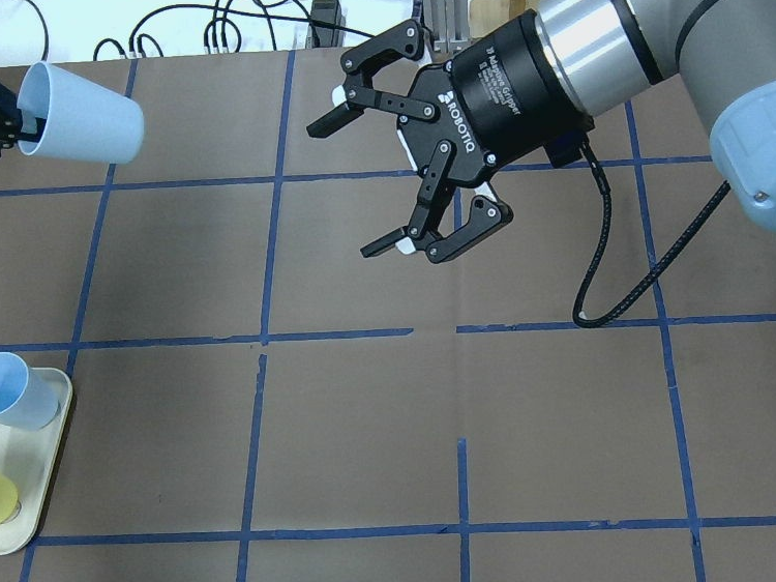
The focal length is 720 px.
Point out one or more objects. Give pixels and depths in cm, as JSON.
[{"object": "black power adapter", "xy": [326, 27], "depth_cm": 118.5}]
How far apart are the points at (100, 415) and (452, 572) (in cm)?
45.9
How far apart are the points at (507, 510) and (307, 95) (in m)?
0.66
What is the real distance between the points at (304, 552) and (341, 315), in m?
0.29
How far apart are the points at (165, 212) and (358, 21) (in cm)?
48.3
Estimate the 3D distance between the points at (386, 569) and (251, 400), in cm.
25.7
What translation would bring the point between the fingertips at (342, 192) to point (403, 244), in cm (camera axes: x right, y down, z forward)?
4.3, 4.0, -1.9
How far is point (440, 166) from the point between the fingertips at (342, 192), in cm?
8.5
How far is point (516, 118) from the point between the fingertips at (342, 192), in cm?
14.4
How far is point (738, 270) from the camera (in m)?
0.90
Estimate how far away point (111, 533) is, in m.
0.80
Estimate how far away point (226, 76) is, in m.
1.08
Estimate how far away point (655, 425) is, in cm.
82.4
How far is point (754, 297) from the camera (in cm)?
87.8
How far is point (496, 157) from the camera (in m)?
0.45
